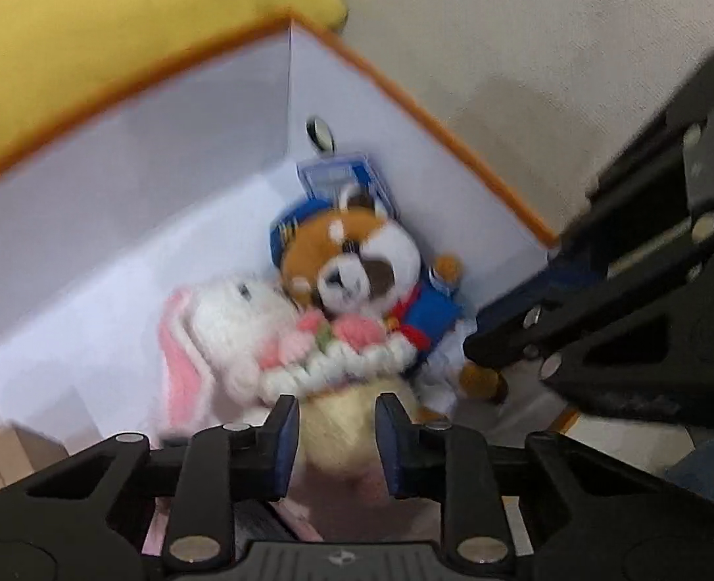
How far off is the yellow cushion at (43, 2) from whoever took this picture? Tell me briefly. In camera coordinates, the yellow cushion at (43, 2) has a depth of 8.5in.
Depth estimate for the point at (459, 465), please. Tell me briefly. The distance between the lens and the point at (459, 465) is 3.4in.
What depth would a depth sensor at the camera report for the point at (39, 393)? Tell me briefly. The point at (39, 393) appears at a camera distance of 8.2in.
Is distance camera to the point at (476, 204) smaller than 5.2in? no
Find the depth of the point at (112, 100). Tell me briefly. Measured from the camera, the point at (112, 100) is 6.4in away.
